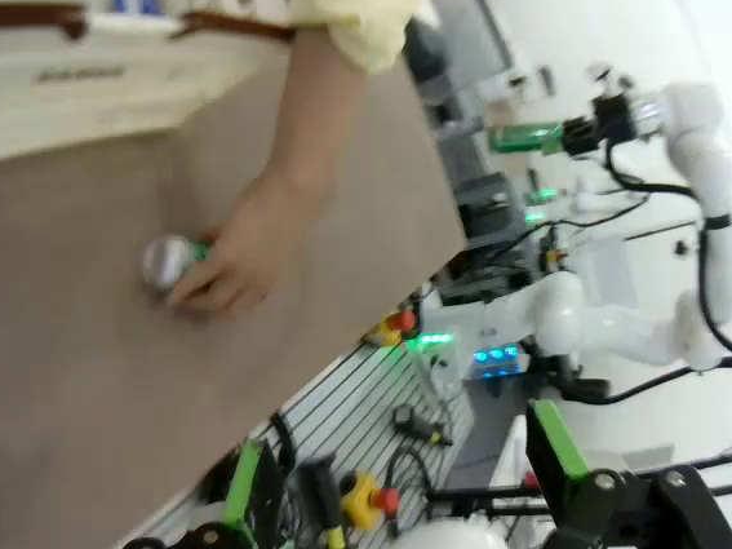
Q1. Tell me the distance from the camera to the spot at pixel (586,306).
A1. 91.1cm.

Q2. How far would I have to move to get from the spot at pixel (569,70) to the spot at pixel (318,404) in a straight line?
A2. 430.0cm.

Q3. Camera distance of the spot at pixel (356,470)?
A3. 82.4cm.

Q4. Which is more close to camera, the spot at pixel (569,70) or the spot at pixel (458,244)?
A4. The spot at pixel (458,244).

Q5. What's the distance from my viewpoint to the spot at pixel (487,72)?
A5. 398.0cm.

